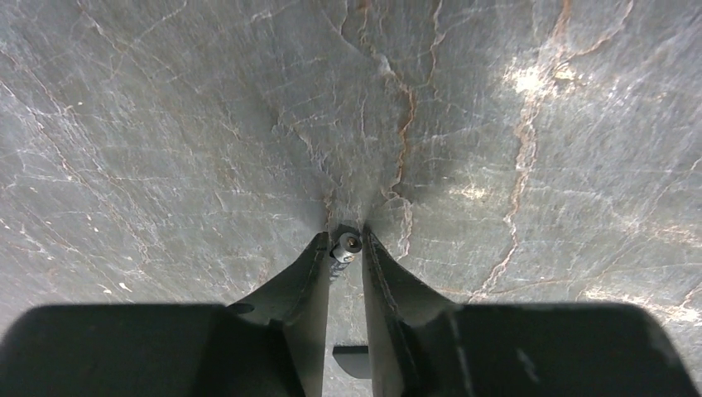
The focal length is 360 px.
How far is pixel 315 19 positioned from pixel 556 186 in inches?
3.48

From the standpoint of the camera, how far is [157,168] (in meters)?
0.15

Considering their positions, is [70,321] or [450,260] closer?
[70,321]

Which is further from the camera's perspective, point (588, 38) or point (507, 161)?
point (507, 161)

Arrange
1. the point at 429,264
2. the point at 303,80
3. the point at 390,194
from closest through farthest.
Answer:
the point at 303,80
the point at 390,194
the point at 429,264

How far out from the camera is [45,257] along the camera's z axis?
24.1 cm

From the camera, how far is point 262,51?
10.4 centimetres

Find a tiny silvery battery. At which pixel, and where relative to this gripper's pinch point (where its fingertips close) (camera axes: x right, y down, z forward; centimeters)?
[348,243], offset (0.1, 0.2, 0.3)

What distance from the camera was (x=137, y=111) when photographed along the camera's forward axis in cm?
13.1

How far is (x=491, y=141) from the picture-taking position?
0.11 metres

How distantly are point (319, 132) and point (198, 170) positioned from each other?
5.9cm

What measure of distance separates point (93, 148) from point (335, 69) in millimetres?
116

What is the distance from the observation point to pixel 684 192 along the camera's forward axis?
0.10 m

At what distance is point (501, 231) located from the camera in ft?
0.43

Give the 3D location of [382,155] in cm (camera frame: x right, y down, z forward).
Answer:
(1.1, -1.4, 12.0)

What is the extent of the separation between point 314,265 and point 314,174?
40mm

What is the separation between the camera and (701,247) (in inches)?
4.59

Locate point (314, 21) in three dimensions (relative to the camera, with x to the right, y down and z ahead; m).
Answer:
(-0.009, -0.047, 0.094)
